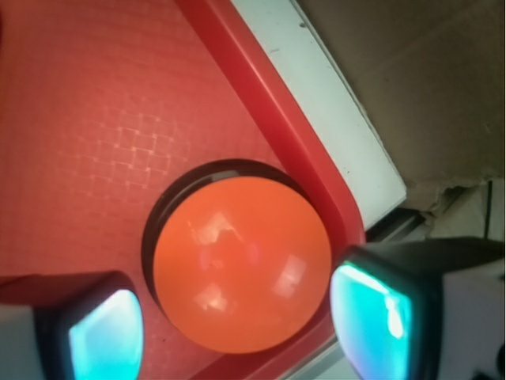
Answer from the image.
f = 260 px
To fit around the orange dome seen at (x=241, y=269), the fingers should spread 2.8 in.
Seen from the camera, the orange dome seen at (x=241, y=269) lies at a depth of 3.9 in.
